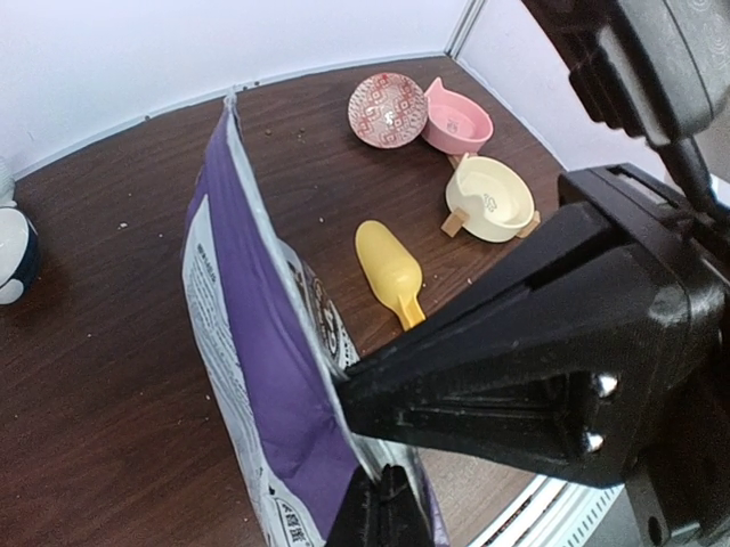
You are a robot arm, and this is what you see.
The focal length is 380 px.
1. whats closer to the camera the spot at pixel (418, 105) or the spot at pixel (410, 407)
It looks like the spot at pixel (410, 407) is nearer.
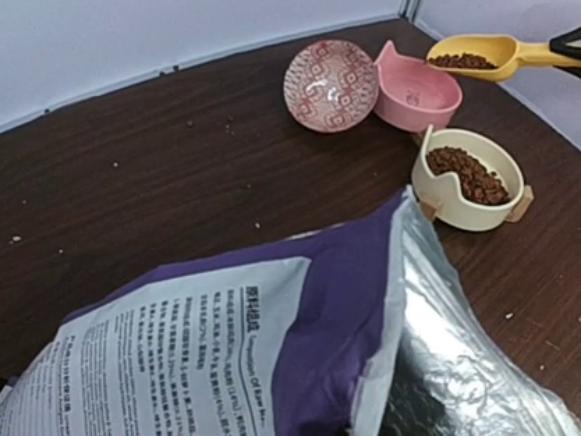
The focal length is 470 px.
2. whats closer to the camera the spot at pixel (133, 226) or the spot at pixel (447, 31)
It looks like the spot at pixel (133, 226) is nearer.
